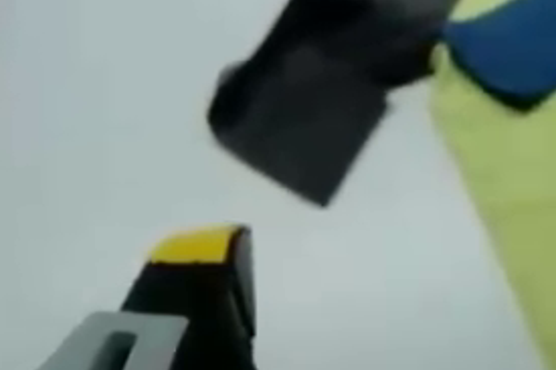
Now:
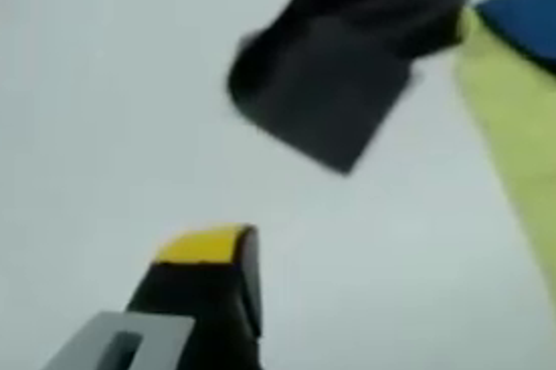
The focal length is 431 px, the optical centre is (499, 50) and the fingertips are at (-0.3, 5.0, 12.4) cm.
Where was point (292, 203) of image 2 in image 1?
[272, 232]
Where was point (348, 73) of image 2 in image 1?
[325, 104]
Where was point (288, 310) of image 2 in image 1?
[274, 338]
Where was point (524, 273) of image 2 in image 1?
[501, 303]
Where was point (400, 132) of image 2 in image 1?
[376, 162]
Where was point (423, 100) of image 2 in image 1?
[398, 129]
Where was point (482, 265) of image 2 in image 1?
[459, 295]
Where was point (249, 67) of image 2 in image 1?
[229, 99]
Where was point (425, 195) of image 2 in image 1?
[402, 224]
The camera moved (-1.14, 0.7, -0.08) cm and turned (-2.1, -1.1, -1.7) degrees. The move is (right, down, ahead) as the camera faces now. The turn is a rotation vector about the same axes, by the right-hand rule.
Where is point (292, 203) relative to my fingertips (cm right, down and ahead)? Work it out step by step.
Same point in image 1: (272, 232)
Lens distortion: too large to triangulate
Depth by eye: about 20.6 cm
Right of the camera: about -11.4 cm
Down from the camera: about 8.4 cm
Offset = (right, down, depth) - fingertips = (-11.4, 8.4, 20.6) - (-0.3, 5.0, 12.4) = (-11.1, 3.4, 8.2) cm
If I closed now, would that point be between the fingertips? no
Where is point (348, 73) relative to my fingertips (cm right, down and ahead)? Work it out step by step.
Same point in image 1: (325, 104)
Lens distortion: too large to triangulate
Depth by eye: about 26.6 cm
Right of the camera: about -9.7 cm
Down from the camera: about 1.5 cm
Offset = (right, down, depth) - fingertips = (-9.7, 1.5, 26.6) - (-0.3, 5.0, 12.4) = (-9.4, -3.5, 14.2) cm
If I closed now, would that point be between the fingertips? no
